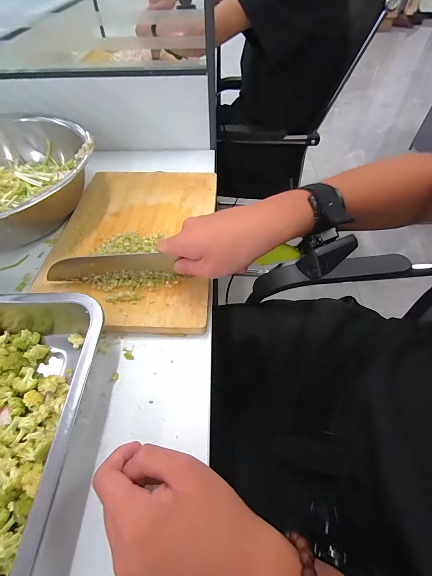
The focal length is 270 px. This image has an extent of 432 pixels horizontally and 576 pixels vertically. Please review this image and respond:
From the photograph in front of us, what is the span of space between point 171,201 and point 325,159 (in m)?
1.836

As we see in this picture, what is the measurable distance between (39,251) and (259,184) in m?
0.836

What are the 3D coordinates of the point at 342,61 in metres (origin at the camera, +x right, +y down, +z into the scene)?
(0.328, -0.585, 0.702)

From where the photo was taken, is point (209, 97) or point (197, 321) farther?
point (209, 97)

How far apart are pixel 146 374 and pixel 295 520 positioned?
258 millimetres

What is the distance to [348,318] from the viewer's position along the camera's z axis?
45.6 centimetres

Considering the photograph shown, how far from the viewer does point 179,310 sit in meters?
0.313

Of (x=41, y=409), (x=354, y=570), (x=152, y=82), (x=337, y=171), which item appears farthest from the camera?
(x=337, y=171)

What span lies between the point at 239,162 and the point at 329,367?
812 millimetres

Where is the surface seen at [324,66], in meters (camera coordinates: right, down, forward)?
(0.285, -0.581, 0.709)

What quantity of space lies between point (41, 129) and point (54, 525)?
1.858ft

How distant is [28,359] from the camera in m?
0.282

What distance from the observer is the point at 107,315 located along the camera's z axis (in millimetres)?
309

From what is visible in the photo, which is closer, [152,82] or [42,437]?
[42,437]

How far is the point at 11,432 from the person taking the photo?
242 millimetres

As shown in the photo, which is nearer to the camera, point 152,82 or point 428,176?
point 428,176

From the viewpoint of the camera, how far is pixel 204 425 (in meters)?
0.256

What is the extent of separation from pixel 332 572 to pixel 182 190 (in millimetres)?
475

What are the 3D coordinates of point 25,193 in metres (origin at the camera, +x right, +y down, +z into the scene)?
(-0.275, -0.137, 0.391)

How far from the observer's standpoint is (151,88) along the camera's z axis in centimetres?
48.8

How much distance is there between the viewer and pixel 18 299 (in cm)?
28.5

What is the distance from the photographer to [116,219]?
1.361 feet

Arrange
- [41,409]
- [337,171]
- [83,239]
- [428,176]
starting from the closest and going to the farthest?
[41,409]
[428,176]
[83,239]
[337,171]
